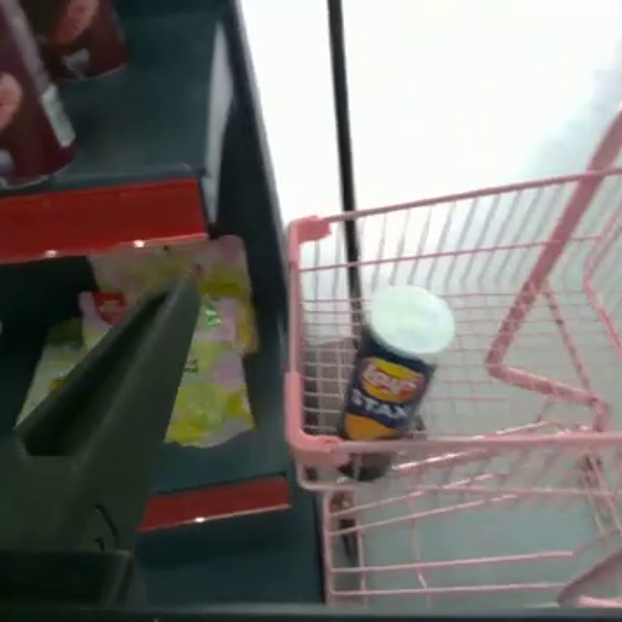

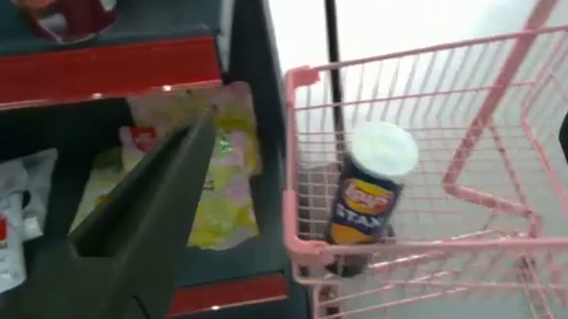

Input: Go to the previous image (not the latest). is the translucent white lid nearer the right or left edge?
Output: right
